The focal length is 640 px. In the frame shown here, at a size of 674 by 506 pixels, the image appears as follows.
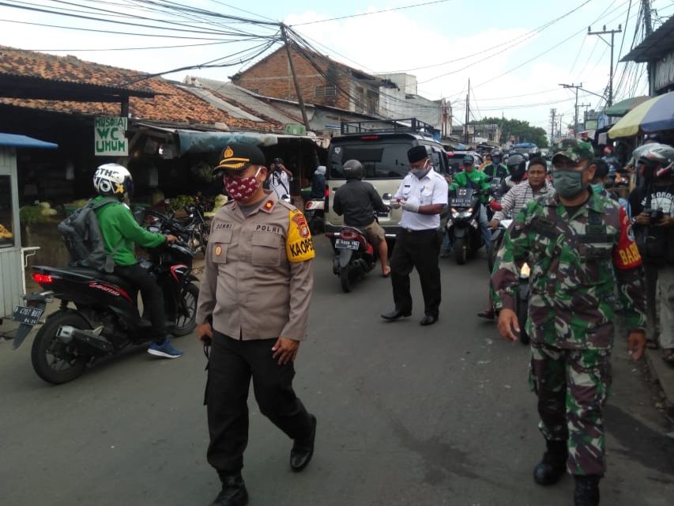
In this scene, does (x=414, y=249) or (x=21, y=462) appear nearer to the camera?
(x=21, y=462)

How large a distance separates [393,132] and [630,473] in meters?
8.11

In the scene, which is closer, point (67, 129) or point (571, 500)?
point (571, 500)

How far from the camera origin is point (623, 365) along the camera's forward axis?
563 cm

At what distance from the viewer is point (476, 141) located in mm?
65451

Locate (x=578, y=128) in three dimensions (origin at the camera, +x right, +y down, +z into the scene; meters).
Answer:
(22.35, -11.51, 59.22)

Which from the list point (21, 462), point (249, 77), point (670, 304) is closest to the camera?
point (21, 462)

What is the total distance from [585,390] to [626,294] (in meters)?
0.54

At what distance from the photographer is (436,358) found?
5.81 meters

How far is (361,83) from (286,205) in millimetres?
31825

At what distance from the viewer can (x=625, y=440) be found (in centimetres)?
408

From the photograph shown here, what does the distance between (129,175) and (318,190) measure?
9564mm

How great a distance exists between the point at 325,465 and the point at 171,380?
207cm

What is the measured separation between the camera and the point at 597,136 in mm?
22298

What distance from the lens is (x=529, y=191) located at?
660 centimetres

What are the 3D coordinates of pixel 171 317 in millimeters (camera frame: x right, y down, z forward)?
(-1687, 654, 6454)

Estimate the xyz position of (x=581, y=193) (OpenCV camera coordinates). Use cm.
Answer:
(124, -30, 326)

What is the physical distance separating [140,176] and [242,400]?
34.1ft

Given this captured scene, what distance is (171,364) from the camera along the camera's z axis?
582 centimetres

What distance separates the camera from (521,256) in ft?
11.2

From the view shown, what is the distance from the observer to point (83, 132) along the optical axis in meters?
11.2

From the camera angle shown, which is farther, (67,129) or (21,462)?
(67,129)

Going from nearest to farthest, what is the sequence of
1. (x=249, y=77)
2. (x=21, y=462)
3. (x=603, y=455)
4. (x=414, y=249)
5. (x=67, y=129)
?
(x=603, y=455) < (x=21, y=462) < (x=414, y=249) < (x=67, y=129) < (x=249, y=77)
